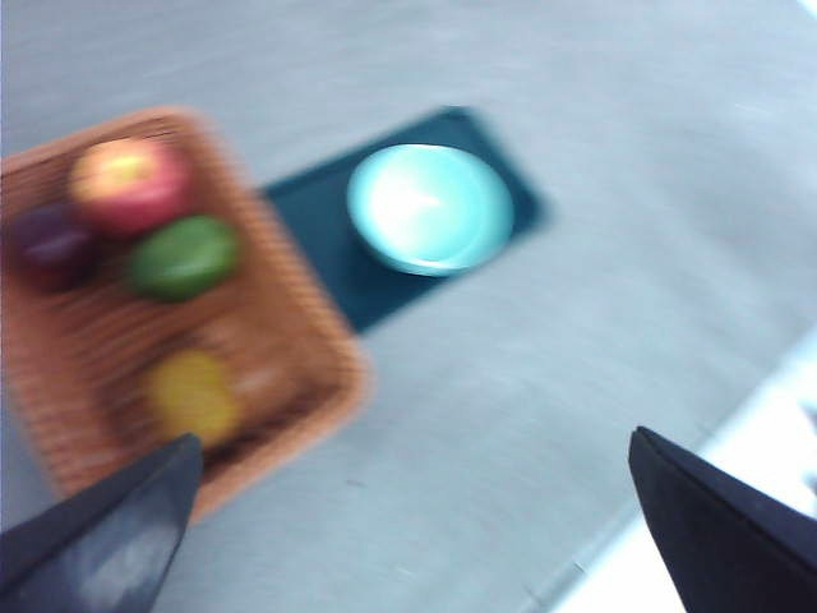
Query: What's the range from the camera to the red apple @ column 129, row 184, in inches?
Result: 16.3 inches
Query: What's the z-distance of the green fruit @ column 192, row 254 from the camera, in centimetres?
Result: 42.2 centimetres
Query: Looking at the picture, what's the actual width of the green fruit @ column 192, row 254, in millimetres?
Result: 53 millimetres
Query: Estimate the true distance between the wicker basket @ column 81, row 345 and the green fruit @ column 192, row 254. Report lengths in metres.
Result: 0.107 metres
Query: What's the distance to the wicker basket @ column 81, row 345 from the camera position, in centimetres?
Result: 42.8 centimetres
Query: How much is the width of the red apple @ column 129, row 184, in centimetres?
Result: 9.1 centimetres
